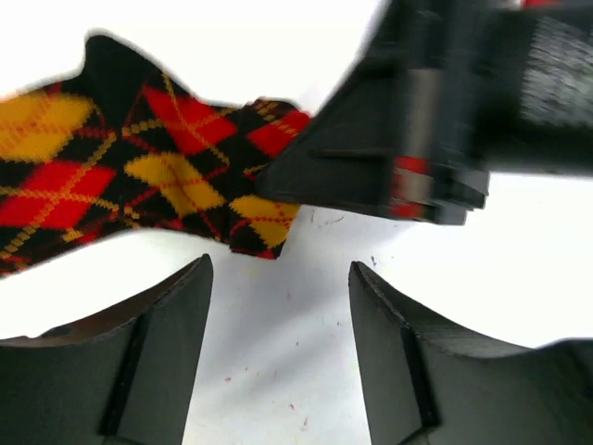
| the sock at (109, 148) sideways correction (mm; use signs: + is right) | -90 |
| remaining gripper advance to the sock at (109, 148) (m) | 0.065 |
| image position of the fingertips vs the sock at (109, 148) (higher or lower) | lower |
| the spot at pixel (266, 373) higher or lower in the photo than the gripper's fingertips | lower |
